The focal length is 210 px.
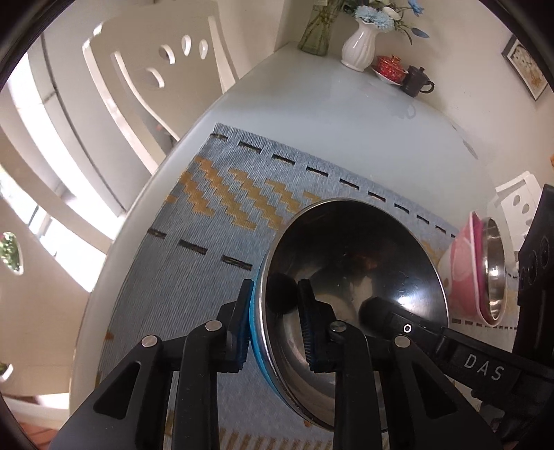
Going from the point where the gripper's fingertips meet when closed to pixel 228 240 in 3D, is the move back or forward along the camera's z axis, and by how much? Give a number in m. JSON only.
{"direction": "forward", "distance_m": 0.046}

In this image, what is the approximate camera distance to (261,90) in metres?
0.294

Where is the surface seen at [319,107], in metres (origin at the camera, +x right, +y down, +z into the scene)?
(0.072, -0.199, 0.297)

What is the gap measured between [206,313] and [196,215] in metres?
0.085

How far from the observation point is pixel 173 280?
154 millimetres

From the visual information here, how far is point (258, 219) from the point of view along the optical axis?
190mm

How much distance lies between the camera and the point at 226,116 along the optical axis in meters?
0.249

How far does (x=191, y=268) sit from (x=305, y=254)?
0.092 m

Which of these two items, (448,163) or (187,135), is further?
(448,163)

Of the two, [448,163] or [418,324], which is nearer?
[418,324]

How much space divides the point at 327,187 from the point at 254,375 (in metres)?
0.194

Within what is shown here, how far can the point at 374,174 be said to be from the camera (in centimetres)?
24.9

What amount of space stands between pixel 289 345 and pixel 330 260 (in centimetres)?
6.2

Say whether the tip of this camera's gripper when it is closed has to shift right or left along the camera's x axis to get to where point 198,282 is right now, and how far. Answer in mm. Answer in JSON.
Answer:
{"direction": "left", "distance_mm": 60}

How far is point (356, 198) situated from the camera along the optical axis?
0.732 feet

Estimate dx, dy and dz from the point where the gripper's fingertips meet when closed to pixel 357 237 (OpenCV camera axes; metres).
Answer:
(0.055, -0.031, 0.003)

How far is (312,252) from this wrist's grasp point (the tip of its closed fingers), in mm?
32

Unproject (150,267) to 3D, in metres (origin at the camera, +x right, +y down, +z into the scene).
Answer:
(-0.103, 0.030, 0.153)

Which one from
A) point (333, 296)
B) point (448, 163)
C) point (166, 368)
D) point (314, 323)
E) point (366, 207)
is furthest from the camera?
point (448, 163)

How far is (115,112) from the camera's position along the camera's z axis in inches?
8.14

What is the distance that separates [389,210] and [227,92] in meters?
0.293

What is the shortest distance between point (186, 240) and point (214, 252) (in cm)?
2.8

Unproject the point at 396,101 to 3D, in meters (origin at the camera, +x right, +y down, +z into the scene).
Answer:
(0.314, -0.333, 0.407)

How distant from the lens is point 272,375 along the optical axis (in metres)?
0.062

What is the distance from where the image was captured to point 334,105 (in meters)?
0.312

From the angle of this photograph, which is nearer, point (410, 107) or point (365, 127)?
point (365, 127)

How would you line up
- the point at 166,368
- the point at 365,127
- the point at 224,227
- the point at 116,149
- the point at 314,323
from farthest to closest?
the point at 116,149 > the point at 365,127 > the point at 224,227 > the point at 314,323 > the point at 166,368
